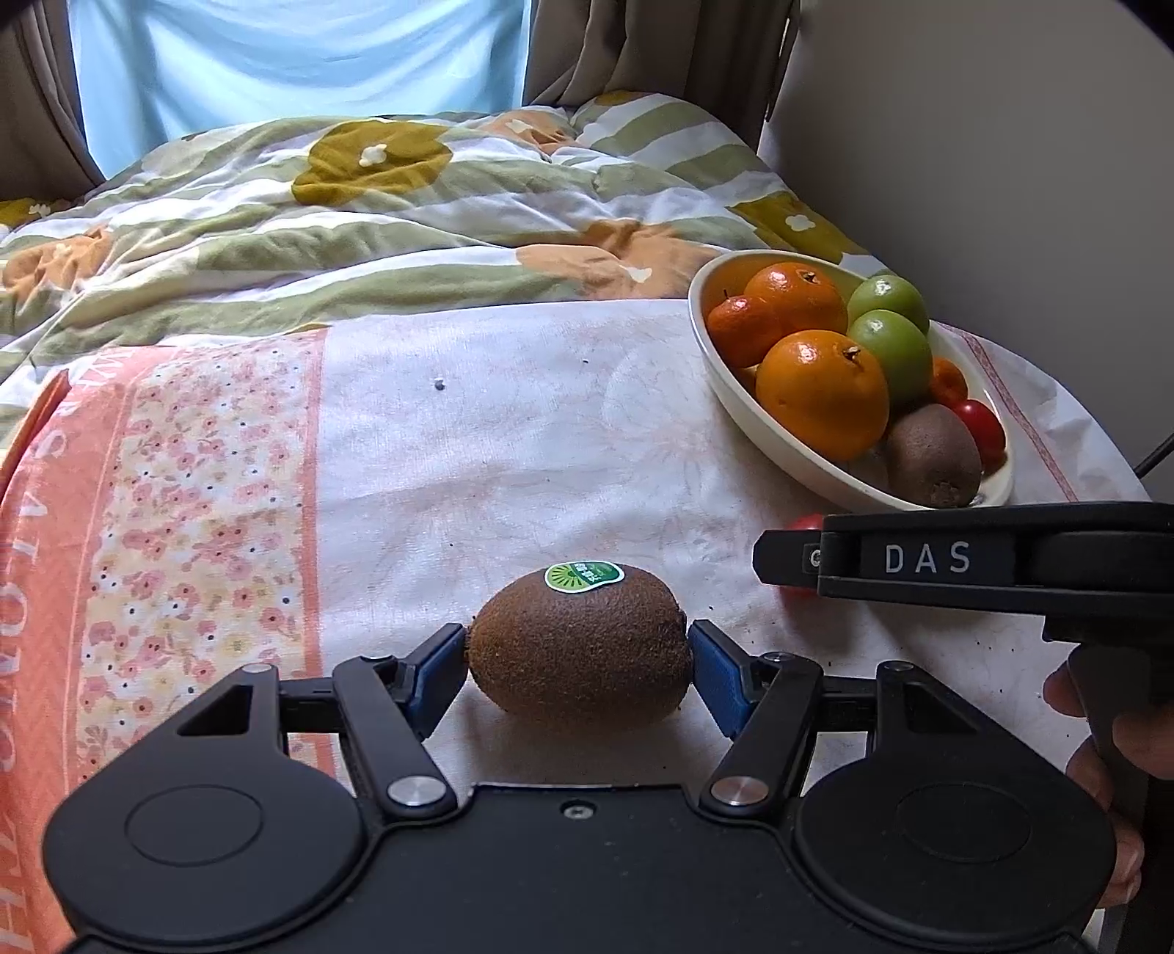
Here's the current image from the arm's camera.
If the orange at 817,382 and the kiwi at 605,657 were swept rightward together in the camera's view, which of the orange at 817,382 or the kiwi would be at the back, liable to be bumped from behind? Format: JSON

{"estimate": "the kiwi"}

In pixel coordinates where y counts downward from the top row, which of the orange at 817,382 or the kiwi has the larger y value? Format: JSON

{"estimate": "the kiwi"}

If the kiwi tows the orange at 817,382 behind it, which way is the pair heading in the image, left or right? Format: JSON

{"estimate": "left"}

